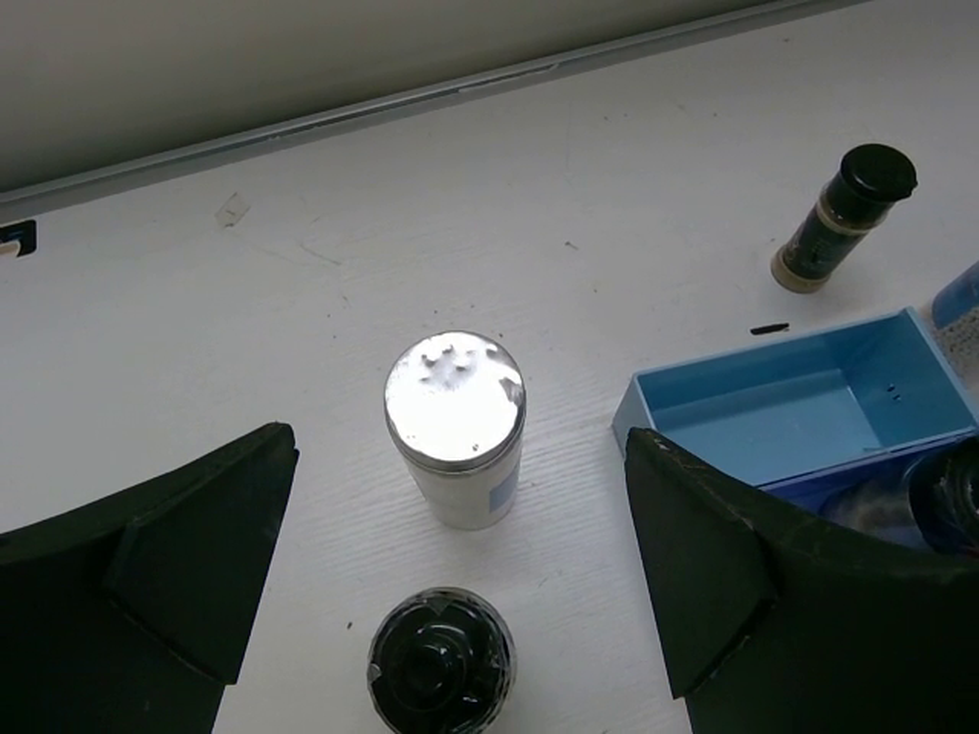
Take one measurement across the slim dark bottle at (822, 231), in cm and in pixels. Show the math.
Actual size ≈ 10.7 cm
Edges: (776, 278), (900, 152)
Size in pixels = √((900 - 776)² + (278 - 152)²) = 177 px
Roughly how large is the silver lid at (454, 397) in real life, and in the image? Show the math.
Actual size ≈ 5.7 cm
Edges: (454, 332), (454, 470)
Size in pixels = 470 - 332 = 138 px
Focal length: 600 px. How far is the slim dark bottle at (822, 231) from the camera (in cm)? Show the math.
Depth = focal length × actual size / size in pixels = 600 × 10.7 / 177 = 36.3 cm
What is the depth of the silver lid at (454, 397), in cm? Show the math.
Depth = focal length × actual size / size in pixels = 600 × 5.7 / 138 = 24.8 cm
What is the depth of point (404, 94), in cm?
53.1
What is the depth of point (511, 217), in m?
0.461
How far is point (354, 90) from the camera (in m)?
0.538
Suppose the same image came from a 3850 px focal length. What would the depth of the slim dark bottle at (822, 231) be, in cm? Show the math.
Depth = focal length × actual size / size in pixels = 3850 × 10.7 / 177 = 232.7 cm
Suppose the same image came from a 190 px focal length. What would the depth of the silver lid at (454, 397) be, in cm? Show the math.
Depth = focal length × actual size / size in pixels = 190 × 5.7 / 138 = 7.8 cm
